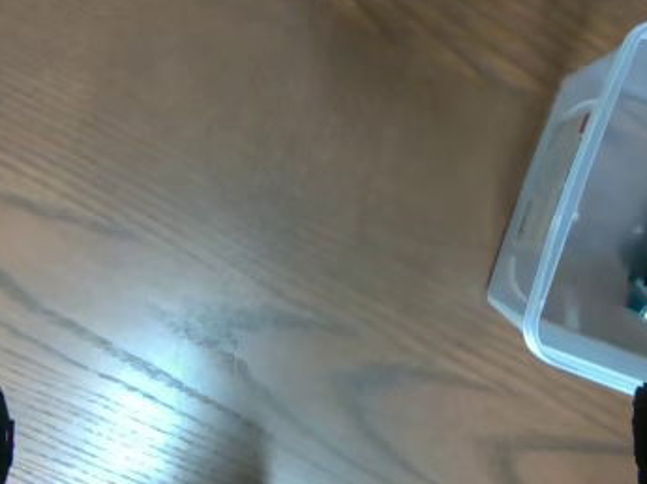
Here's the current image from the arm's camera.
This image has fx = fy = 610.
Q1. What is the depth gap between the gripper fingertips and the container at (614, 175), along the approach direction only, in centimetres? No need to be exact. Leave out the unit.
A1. 30

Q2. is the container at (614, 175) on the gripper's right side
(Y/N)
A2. Y

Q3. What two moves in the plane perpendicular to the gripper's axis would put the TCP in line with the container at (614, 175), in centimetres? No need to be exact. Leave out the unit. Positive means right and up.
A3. [18, -9]

